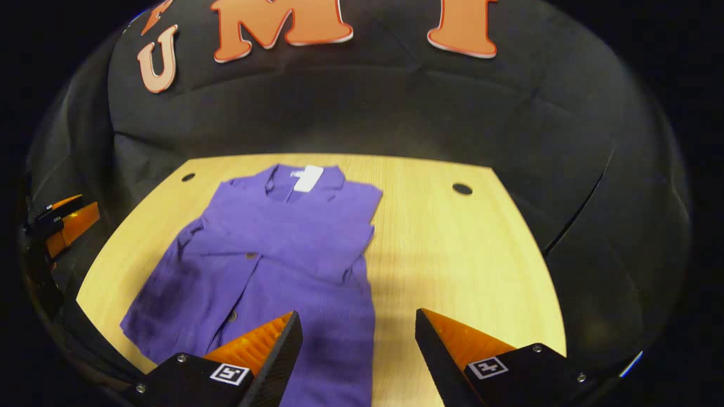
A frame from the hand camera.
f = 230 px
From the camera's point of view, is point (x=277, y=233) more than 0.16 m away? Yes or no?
yes

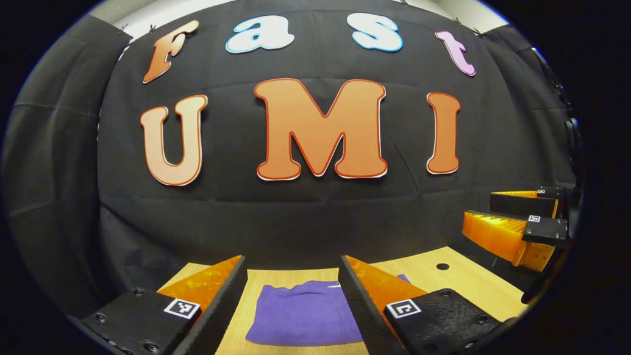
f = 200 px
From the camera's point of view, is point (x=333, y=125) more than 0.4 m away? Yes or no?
yes

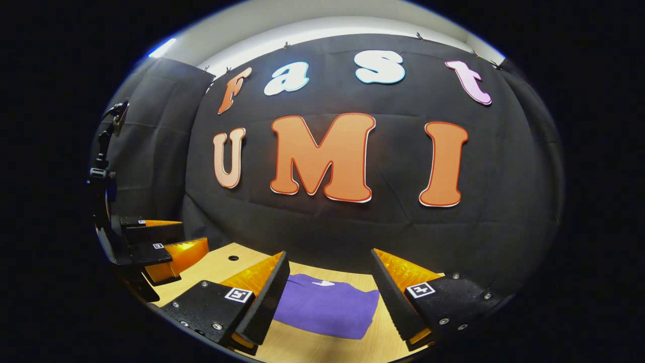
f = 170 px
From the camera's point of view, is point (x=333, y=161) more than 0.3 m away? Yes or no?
yes

